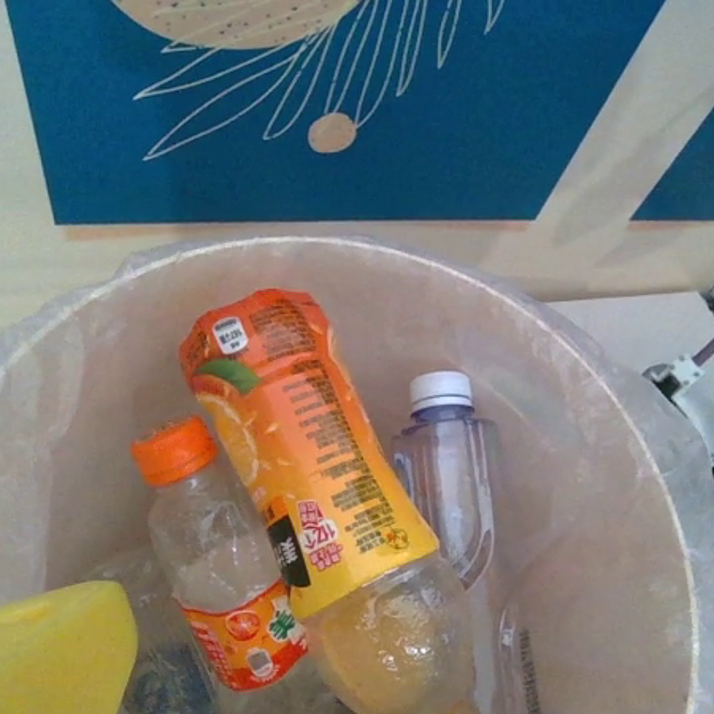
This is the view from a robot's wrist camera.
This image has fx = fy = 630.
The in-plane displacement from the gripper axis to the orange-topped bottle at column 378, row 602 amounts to 2.3 cm left and 9.8 cm down.
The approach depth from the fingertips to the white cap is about 21.5 cm.
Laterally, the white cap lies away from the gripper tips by 0.2 cm right.
